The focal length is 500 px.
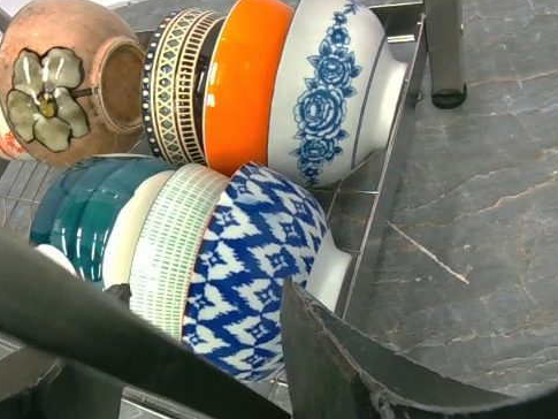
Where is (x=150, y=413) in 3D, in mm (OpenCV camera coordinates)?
(-89, 142, 328)

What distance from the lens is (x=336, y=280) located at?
22.7 centimetres

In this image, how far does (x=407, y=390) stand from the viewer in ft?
0.24

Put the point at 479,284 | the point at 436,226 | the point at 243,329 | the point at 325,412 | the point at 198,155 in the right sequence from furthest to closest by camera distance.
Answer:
the point at 436,226 > the point at 479,284 > the point at 198,155 > the point at 243,329 > the point at 325,412

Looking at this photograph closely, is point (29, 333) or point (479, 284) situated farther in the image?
point (479, 284)

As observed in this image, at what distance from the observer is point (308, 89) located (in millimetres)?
241

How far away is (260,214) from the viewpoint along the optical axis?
0.21 metres

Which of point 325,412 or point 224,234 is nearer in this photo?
point 325,412

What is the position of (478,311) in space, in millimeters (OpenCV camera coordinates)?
(112, 59, 299)

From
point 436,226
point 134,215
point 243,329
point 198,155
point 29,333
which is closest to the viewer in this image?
point 29,333

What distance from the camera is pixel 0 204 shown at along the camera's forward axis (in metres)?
0.50

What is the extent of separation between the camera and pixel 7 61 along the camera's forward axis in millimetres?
306

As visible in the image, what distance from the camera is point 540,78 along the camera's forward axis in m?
0.36

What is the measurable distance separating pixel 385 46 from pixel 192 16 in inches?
4.36

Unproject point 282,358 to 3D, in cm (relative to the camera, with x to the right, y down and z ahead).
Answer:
(0.1, 6.2, 20.6)

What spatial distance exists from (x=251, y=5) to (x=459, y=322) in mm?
211

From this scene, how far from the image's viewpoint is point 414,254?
12.90 inches

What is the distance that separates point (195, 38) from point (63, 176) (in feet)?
0.35

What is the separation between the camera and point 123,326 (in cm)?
7.4

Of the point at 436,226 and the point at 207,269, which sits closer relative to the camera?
the point at 207,269

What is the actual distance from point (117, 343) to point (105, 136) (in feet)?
0.87

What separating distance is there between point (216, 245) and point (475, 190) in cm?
20.4

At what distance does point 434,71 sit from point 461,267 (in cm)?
13.2
